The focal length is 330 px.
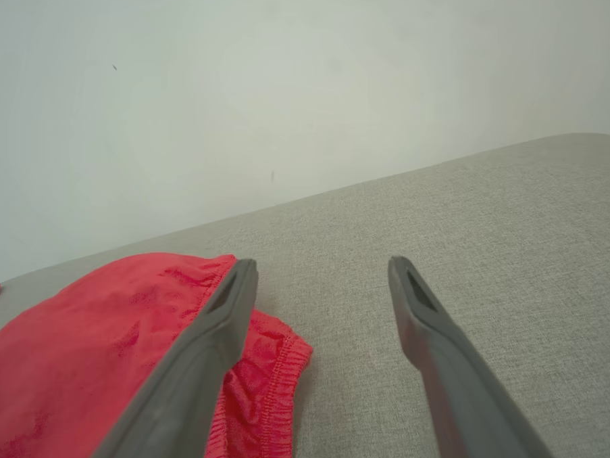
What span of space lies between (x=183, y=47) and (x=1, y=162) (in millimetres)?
446

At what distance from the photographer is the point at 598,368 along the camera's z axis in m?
0.146

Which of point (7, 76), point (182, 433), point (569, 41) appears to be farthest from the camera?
point (7, 76)

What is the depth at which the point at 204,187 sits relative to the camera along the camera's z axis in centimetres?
67.3

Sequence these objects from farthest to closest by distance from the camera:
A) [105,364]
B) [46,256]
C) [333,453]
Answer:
[46,256] > [105,364] > [333,453]

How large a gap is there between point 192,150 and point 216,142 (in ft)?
0.165

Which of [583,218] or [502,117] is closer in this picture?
[583,218]

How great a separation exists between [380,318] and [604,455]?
0.436 ft

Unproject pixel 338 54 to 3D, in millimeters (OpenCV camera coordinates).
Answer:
(56, -282, 556)

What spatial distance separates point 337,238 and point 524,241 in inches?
6.43

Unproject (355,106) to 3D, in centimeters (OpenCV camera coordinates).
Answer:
(9.0, -21.1, 58.6)

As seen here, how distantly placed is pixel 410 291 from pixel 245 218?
391 mm

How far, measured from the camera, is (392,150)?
610 mm

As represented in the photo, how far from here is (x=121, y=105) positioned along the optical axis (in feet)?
2.040

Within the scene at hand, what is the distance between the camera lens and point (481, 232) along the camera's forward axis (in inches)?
10.41

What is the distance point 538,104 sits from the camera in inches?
21.71

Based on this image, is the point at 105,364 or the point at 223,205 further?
the point at 223,205

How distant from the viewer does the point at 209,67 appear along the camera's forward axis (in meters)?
0.584

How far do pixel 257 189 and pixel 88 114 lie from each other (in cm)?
32.2

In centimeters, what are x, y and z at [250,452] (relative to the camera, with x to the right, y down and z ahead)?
(-2.8, 11.3, 15.8)

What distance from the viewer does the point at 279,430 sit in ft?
0.537

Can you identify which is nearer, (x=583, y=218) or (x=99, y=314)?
(x=99, y=314)

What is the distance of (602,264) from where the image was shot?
0.198 metres
